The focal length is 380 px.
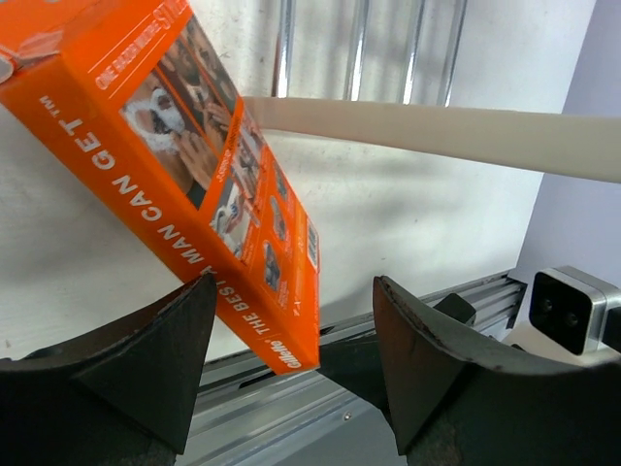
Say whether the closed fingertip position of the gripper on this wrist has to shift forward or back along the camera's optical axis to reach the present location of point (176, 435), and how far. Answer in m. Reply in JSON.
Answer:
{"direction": "back", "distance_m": 0.045}

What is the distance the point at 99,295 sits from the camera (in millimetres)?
196

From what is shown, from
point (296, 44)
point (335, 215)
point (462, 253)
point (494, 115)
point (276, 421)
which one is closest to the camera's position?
point (494, 115)

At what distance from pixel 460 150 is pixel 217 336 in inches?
7.66

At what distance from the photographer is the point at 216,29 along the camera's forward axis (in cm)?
19.8

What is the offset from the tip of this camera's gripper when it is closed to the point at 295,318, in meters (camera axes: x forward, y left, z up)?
(0.028, 0.001, -0.021)

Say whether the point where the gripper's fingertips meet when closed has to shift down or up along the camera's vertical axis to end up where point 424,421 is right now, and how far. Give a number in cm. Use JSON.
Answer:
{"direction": "down", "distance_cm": 2.4}

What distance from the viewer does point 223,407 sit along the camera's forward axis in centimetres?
28.4

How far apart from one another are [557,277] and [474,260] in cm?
30.8

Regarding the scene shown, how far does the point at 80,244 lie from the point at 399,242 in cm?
28.2

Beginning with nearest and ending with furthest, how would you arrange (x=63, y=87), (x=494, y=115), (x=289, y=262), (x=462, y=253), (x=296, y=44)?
(x=63, y=87), (x=494, y=115), (x=289, y=262), (x=296, y=44), (x=462, y=253)

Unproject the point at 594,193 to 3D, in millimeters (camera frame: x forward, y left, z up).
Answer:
(633, -480, 73)

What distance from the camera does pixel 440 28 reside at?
1.078ft

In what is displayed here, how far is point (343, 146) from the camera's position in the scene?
0.943 feet

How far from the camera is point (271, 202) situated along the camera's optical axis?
0.20m

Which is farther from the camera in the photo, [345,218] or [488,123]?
[345,218]

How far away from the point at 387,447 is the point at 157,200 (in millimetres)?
516

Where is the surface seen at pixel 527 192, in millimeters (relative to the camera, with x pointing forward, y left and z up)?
(603, -349, 71)

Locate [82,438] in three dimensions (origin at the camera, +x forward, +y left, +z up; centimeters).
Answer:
(6.4, 3.8, -3.4)

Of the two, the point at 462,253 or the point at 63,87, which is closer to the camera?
the point at 63,87

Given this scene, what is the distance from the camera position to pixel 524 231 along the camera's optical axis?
646mm

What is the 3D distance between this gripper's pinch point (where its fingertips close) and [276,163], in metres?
0.10

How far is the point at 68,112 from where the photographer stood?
0.10 meters

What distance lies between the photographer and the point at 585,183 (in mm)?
641

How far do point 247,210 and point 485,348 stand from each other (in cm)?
11.3

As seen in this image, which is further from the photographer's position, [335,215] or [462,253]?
[462,253]

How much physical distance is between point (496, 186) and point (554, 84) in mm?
196
